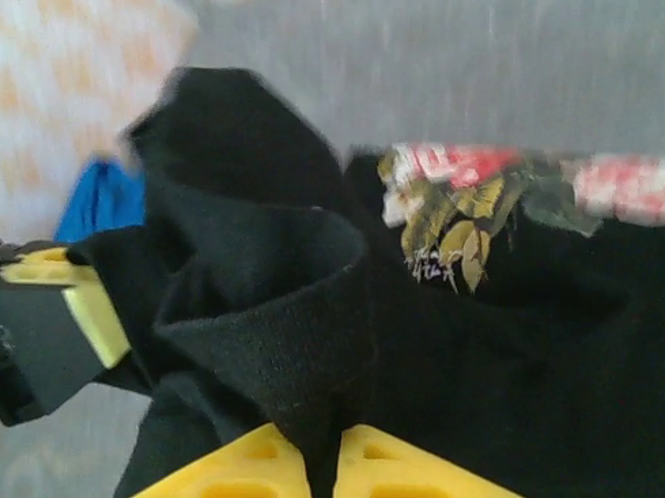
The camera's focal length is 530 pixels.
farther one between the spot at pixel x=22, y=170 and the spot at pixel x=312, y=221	The spot at pixel x=22, y=170
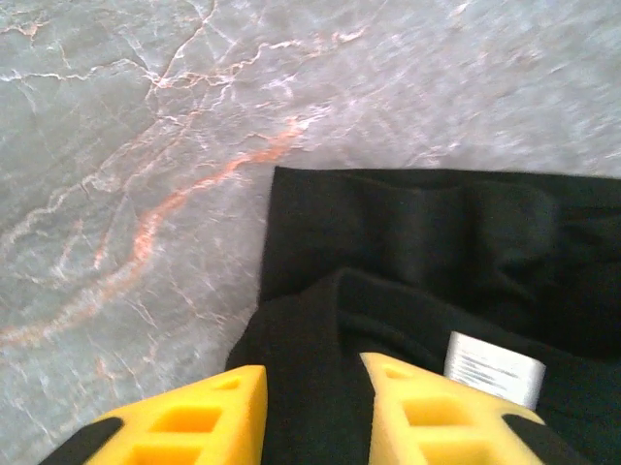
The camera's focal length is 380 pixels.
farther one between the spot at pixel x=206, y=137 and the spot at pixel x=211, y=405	The spot at pixel x=206, y=137
